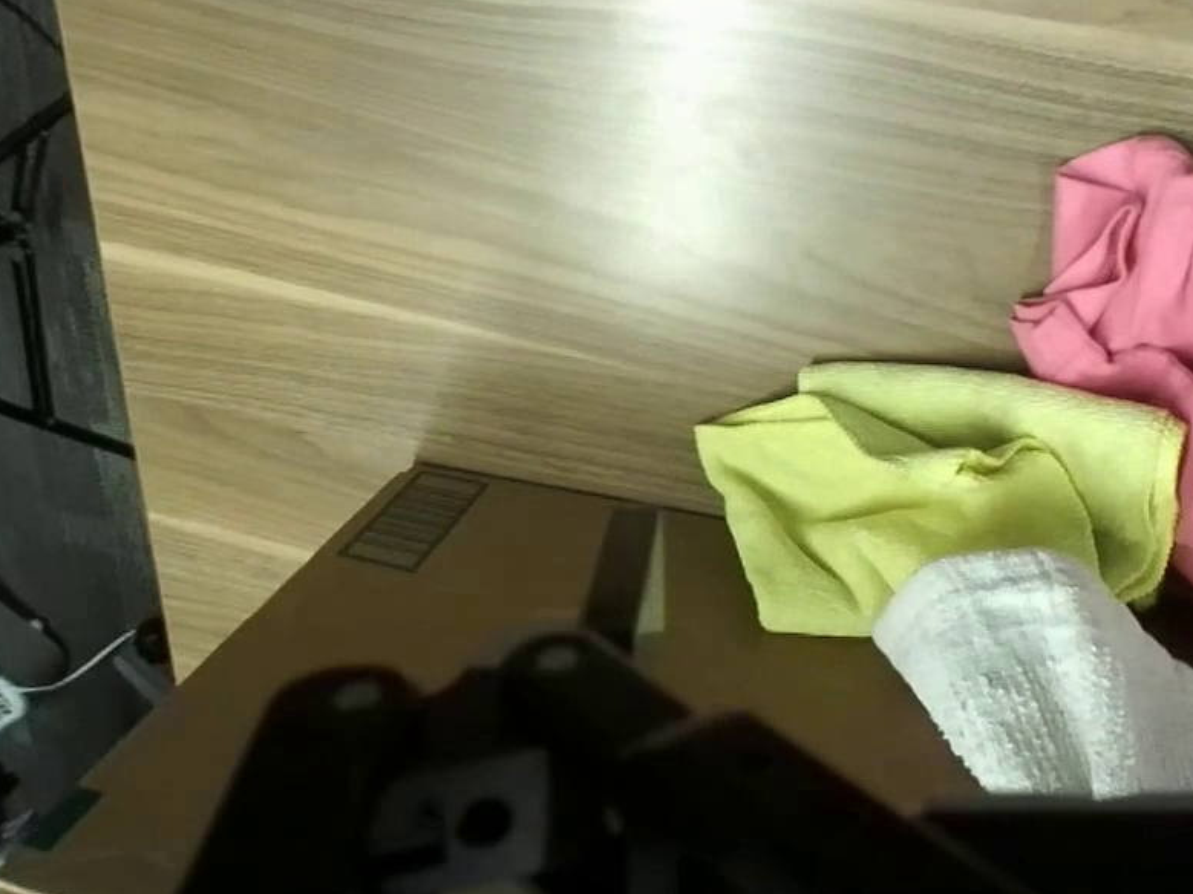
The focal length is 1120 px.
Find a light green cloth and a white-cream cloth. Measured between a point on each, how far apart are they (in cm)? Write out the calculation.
Light green cloth: pixel (915, 464), depth ≈ 43.4 cm
White-cream cloth: pixel (1072, 712), depth ≈ 36.1 cm
Offset in the image plane ≈ 8.5 cm
Depth offset = 43.4 − 36.1 = 7.3 cm
Distance = √(offset in the image plane² + depth offset²) = √(8.5² + 7.3²) = 11.2 cm
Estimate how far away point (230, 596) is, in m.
0.66
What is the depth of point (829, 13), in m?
0.43
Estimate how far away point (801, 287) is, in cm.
48.3
